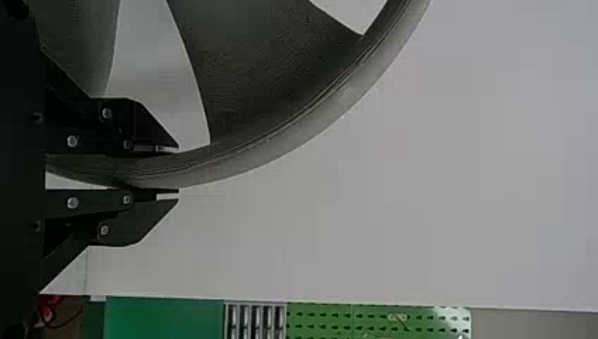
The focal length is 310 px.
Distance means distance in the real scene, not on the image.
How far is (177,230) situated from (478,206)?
1.283 ft

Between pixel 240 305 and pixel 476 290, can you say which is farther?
pixel 240 305

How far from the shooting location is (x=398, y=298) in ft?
1.281

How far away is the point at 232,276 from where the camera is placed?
0.387 meters

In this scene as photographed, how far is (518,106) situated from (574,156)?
99 millimetres

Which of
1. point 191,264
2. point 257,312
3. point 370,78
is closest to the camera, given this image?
point 370,78

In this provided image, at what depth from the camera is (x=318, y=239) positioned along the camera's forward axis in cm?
39.0

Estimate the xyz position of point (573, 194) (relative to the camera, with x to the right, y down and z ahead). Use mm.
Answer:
(359, 29, 396)

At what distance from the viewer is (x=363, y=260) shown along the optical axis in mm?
390

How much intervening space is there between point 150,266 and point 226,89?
0.328 m

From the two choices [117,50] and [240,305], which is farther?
[240,305]

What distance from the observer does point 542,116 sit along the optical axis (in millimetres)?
399

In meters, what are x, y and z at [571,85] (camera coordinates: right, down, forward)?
(0.361, -0.116, 0.401)

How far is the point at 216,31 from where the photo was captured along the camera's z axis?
0.140m

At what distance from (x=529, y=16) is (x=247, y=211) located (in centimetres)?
45.5

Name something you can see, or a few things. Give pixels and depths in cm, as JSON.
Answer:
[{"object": "wheel", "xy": [282, 144], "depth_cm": 12.2}]

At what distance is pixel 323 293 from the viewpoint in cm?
38.8

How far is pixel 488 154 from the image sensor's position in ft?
1.300
